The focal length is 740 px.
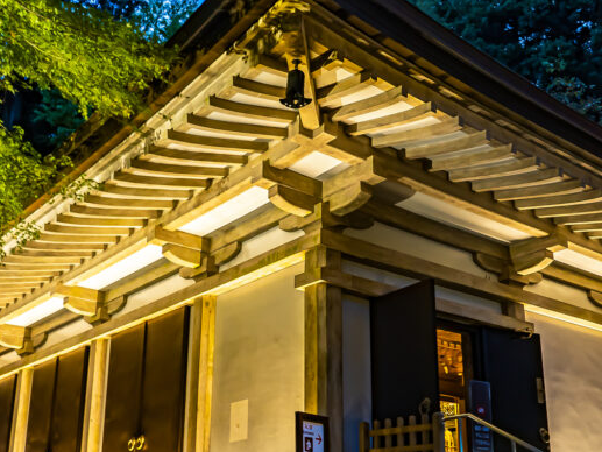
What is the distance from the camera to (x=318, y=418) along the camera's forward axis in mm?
6948

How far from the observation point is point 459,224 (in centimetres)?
897

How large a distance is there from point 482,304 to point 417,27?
4.34m

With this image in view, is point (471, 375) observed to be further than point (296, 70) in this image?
Yes

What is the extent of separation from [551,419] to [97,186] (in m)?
6.35

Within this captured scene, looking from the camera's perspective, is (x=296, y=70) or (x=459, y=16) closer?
(x=296, y=70)

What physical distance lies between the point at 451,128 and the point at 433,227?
2.26 metres

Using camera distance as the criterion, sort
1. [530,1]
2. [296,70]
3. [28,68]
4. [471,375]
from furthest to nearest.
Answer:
1. [530,1]
2. [471,375]
3. [28,68]
4. [296,70]

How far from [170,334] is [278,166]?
323 cm

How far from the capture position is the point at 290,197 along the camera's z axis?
768 centimetres

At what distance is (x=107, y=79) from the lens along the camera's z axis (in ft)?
20.8

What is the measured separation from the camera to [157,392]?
956cm

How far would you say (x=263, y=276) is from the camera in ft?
28.2

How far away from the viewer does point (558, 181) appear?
7494mm

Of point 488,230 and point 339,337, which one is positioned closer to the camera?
point 339,337

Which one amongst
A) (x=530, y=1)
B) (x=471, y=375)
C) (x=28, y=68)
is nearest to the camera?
(x=28, y=68)

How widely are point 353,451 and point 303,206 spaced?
8.40ft

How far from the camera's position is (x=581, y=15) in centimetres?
2576

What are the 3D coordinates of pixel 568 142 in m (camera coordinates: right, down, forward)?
(2.57, -0.79, 7.13)

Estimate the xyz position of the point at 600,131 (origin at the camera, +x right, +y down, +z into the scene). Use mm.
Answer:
(3081, -971, 7638)

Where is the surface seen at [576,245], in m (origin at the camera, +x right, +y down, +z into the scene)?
(3.54, 0.25, 9.45)

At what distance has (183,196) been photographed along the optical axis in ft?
28.5

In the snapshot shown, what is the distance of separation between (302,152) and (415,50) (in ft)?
5.98
